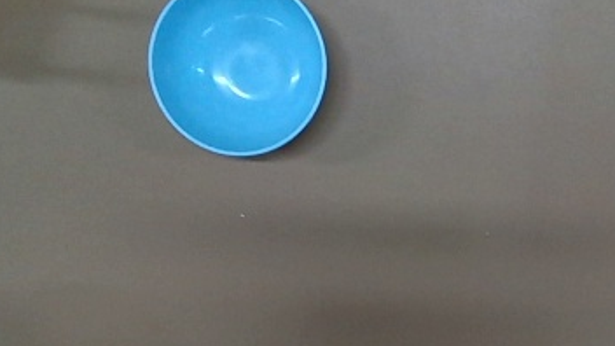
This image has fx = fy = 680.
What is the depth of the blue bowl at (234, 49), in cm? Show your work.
Actual span: about 13.2 cm
Edge pixels: (149, 64), (325, 64)
Apparent span = 325 - 149 = 176 px
Distance = focal length * actual span / apparent span = 680 * 13.2 / 176 = 51.0 cm
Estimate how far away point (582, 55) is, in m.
0.54
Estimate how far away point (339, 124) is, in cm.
55.8
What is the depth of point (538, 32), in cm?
53.9
